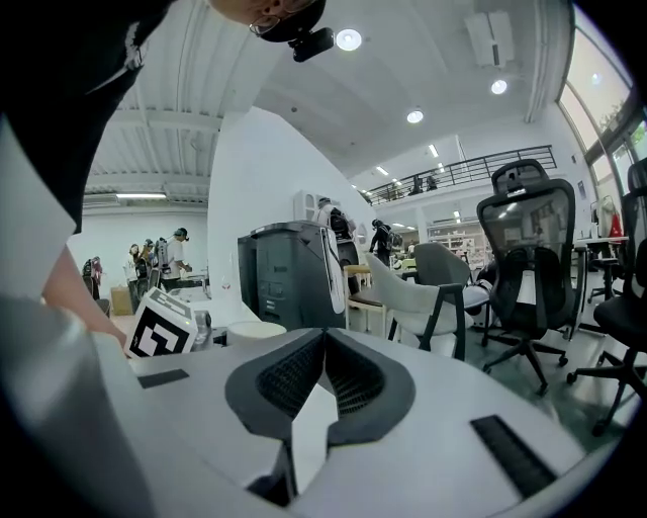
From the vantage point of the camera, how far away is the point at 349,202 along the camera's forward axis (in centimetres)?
364.0

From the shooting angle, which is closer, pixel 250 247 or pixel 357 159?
pixel 250 247

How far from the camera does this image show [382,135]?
489.4cm

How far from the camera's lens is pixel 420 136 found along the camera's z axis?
168.65 inches

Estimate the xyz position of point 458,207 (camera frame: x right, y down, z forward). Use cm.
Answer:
(466.7, -167.1, 417.9)

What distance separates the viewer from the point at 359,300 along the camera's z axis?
1133 mm

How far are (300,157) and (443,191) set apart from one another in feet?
14.352

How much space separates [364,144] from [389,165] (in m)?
1.566

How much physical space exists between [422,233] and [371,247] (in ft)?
8.452

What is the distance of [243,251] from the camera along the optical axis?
1422 millimetres

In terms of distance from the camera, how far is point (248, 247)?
145.3 cm

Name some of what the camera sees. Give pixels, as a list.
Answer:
- cup [255,330]

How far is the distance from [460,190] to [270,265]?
5568mm

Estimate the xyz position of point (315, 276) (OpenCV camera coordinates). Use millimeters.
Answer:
(-57, 153, 1129)

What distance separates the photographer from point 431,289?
0.515m

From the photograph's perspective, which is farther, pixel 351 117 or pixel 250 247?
pixel 351 117

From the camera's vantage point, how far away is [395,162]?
593.9cm

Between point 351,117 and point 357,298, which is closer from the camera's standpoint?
point 357,298
